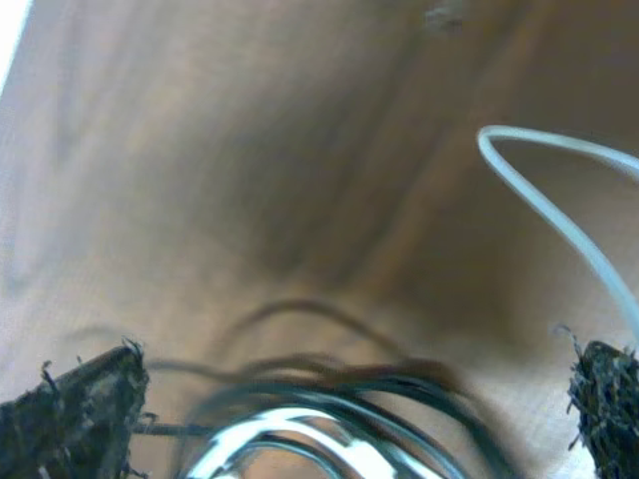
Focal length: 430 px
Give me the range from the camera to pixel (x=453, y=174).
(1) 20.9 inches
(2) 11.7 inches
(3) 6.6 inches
3
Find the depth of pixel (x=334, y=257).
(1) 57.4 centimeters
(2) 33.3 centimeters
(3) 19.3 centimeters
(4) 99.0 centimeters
3
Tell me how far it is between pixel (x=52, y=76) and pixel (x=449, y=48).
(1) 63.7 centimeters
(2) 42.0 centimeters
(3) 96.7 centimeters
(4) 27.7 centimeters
4
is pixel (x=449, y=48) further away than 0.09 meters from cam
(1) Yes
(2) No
1
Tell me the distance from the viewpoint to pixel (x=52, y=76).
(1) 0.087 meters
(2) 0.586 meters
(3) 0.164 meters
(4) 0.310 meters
4
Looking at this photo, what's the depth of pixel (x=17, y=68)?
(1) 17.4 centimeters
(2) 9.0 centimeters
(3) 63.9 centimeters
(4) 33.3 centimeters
4
